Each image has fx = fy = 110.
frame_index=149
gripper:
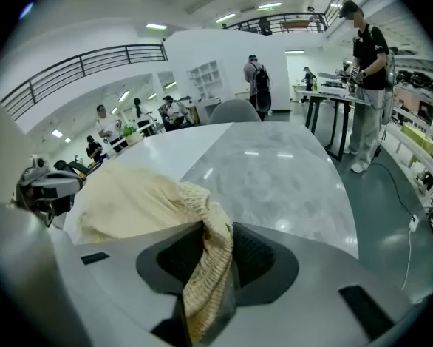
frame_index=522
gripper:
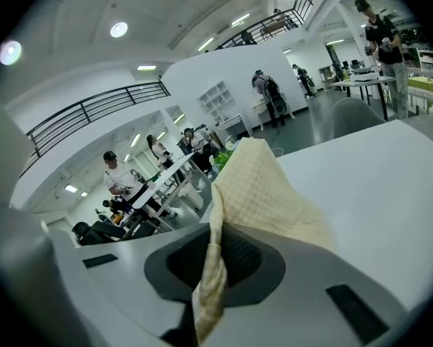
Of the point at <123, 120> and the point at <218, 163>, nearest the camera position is the point at <218, 163>.
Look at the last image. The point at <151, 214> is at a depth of 51.7 inches.
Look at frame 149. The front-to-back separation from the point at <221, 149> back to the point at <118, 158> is 12.5 inches.
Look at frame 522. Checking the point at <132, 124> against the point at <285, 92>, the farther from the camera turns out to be the point at <132, 124>.
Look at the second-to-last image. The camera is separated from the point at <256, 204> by 5.1 inches.
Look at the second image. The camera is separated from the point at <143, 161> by 227.4 inches.
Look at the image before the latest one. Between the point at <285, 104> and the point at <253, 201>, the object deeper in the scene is the point at <285, 104>.
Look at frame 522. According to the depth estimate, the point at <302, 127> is 76.8 inches from the camera.
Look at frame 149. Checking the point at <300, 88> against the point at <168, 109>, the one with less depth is the point at <168, 109>.
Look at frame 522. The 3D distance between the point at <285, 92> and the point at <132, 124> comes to 184.0 inches.
